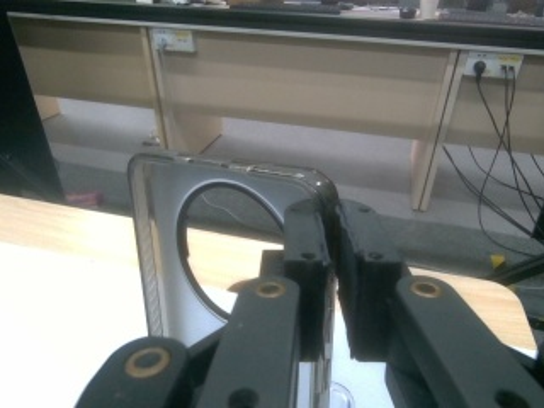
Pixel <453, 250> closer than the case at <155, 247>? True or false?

False.

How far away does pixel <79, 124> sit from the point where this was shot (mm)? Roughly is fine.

2445 mm.

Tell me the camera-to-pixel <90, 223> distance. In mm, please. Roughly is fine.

451 mm.

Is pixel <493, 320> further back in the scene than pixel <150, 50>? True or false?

False.

